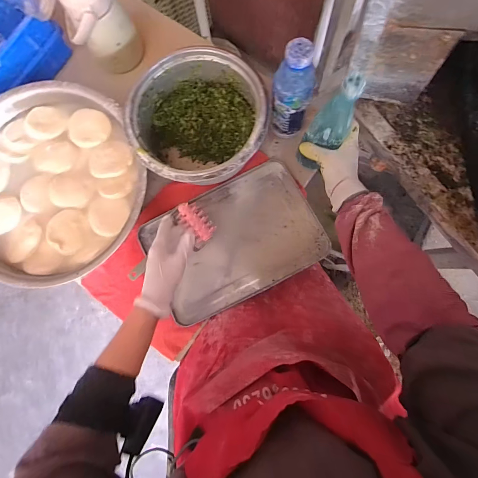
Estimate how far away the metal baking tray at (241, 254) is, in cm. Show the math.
Edges: (172, 314), (328, 236)
True size ≈ 35.9 cm
Size in the image = √((328 - 172)² + (314 - 236)²) = 174 px
Focal length ≈ 290 px
Depth = focal length × true size / size in the image = 290 × 35.9 / 174 = 59.8 cm
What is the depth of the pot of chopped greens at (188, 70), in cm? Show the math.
Edges: (123, 116), (267, 116)
True size ≈ 28.2 cm
Size in the image = 267 - 123 = 144 px
Depth = focal length × true size / size in the image = 290 × 28.2 / 144 = 56.8 cm
